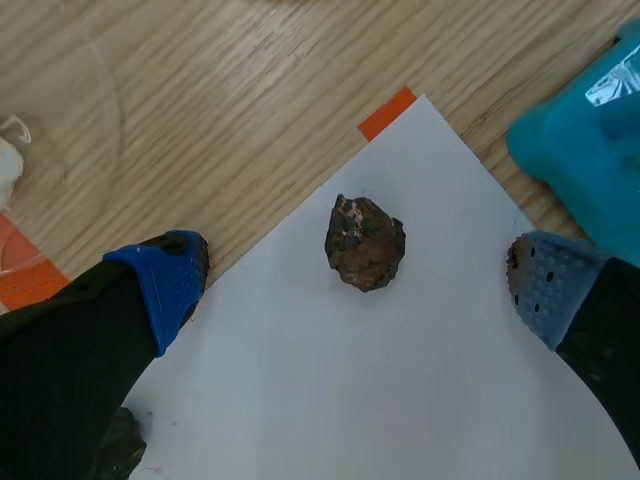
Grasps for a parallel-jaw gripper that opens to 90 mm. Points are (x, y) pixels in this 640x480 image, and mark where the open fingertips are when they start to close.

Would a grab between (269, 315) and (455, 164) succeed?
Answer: Yes

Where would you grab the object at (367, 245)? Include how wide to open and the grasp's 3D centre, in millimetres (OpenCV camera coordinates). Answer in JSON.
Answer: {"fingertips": [[332, 314], [389, 167]], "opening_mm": 46, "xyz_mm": [11, -2, 114]}

